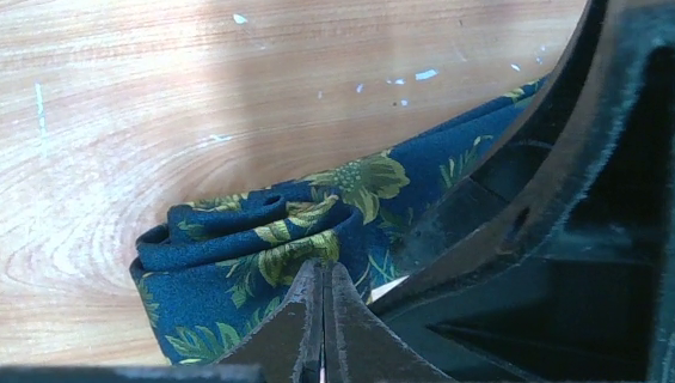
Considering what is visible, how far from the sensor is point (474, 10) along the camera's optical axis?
7.77 inches

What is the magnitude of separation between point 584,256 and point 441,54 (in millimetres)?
127

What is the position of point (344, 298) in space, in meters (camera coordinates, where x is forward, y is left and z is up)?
(0.111, -0.001, -0.023)

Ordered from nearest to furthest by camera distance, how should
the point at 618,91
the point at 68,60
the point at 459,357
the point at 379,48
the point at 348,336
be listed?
the point at 618,91, the point at 348,336, the point at 459,357, the point at 68,60, the point at 379,48

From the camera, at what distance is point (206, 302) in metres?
0.139

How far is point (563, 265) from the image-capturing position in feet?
0.328

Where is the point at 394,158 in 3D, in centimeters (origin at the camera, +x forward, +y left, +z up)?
(18.5, -2.0, 1.1)

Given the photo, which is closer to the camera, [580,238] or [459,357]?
[580,238]

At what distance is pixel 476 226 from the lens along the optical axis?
0.154 metres

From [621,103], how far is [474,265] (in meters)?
0.046

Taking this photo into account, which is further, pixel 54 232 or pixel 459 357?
pixel 54 232

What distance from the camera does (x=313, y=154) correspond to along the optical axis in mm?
187

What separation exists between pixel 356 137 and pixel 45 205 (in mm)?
107

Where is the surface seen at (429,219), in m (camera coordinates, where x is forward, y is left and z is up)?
(0.161, -0.029, -0.009)

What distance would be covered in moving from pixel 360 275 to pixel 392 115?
6.8 cm

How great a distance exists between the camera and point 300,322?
9.7cm

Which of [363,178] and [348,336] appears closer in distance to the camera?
[348,336]

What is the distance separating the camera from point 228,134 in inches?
7.00

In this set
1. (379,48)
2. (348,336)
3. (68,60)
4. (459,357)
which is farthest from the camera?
(379,48)

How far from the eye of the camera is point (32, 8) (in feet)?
0.515

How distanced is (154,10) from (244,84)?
3.6cm

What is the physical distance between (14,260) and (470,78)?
6.78 inches

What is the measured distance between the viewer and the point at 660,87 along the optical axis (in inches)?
2.65
